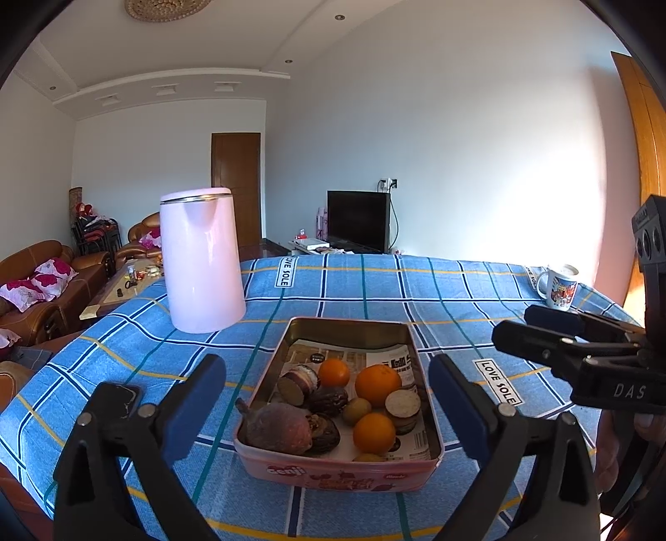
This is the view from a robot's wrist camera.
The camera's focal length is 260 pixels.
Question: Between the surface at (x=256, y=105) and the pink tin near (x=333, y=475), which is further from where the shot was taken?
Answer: I'd go with the surface at (x=256, y=105).

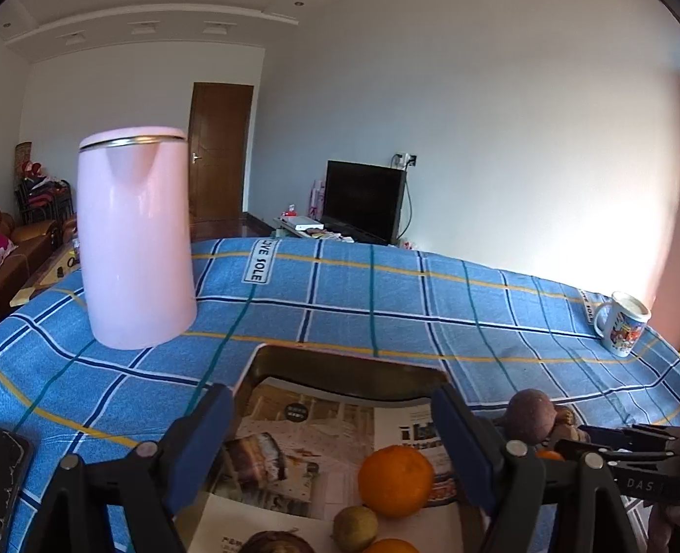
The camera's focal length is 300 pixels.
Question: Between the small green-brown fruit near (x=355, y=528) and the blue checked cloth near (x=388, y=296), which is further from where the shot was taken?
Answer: I'd go with the blue checked cloth.

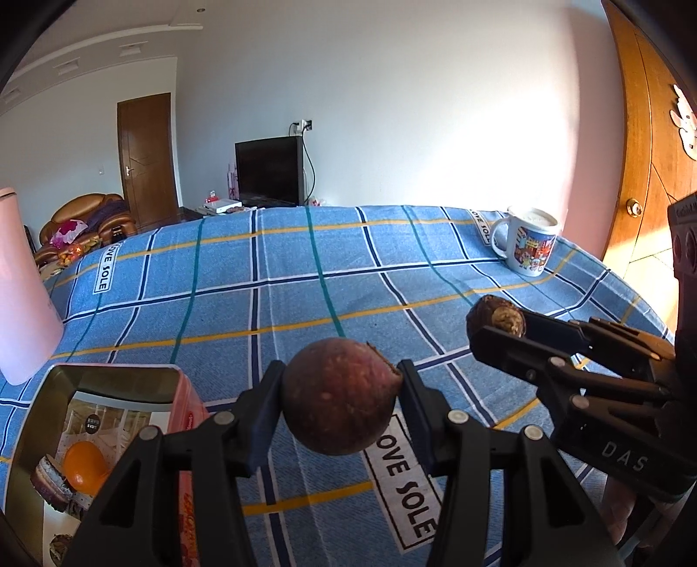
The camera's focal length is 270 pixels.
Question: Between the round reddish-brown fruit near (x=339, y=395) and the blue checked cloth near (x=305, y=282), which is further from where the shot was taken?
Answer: I'd go with the blue checked cloth.

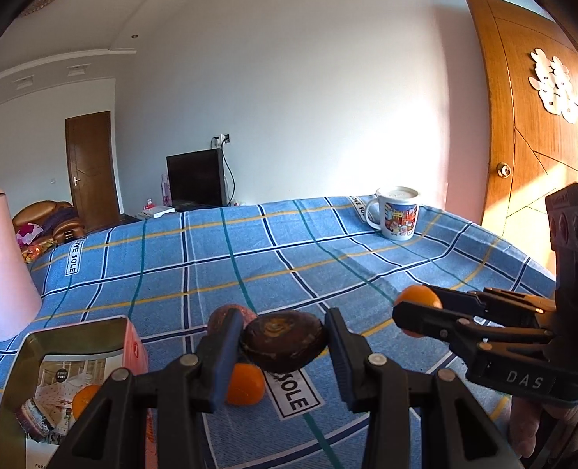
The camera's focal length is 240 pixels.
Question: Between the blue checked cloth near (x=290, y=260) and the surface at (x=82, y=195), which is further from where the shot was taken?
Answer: I'd go with the surface at (x=82, y=195).

